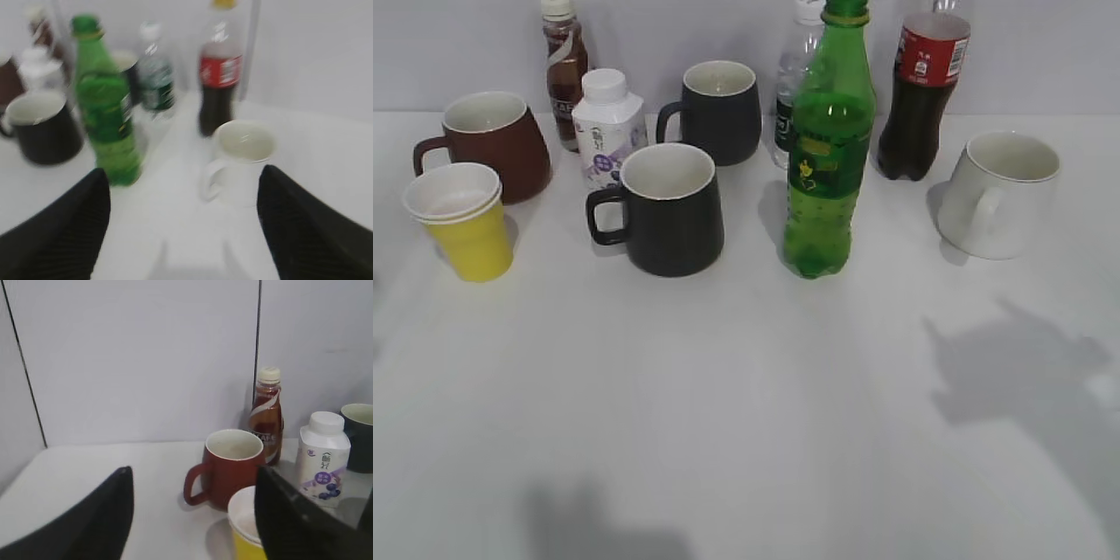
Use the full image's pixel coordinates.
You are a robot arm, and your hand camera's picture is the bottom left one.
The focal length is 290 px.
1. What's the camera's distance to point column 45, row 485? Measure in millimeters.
436 mm
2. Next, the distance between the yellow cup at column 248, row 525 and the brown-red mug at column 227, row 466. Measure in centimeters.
8.7 cm
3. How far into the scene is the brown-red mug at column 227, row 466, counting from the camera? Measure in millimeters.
353 mm
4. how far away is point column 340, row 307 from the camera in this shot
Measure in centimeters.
46.8 cm
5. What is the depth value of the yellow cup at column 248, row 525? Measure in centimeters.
27.6 cm
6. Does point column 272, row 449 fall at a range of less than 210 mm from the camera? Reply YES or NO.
NO
